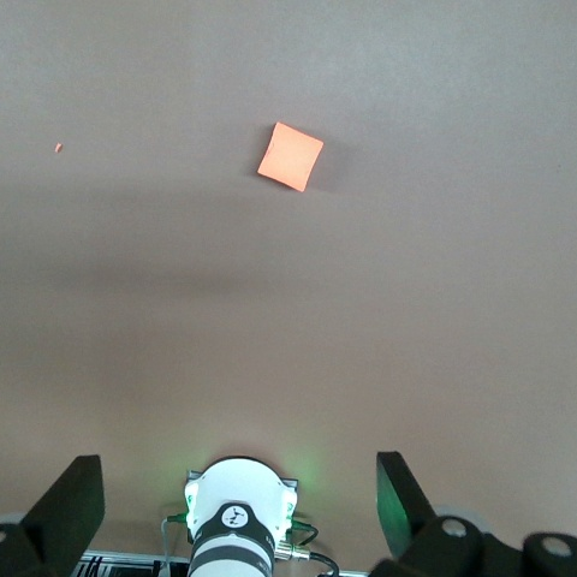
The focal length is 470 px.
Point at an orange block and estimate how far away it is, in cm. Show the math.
Location: (293, 150)
Opposite edges: (280, 181), (300, 132)
Size in the image = √((300 − 280)² + (181 − 132)²) = 53 px
Physical size ≈ 6.2 cm
Depth = focal length × physical size ÷ size in the image = 470 × 6.2 ÷ 53 = 55.0 cm
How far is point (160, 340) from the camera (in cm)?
70.2
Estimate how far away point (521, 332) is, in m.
0.667
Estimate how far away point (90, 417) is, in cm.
75.7
